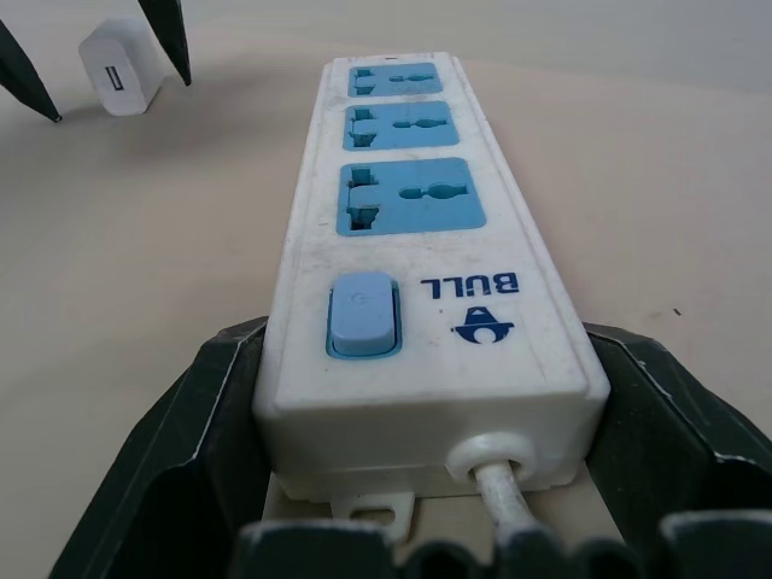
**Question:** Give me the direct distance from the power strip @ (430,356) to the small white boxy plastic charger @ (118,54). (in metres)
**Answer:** 0.246

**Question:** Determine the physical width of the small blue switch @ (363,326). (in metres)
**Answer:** 0.011

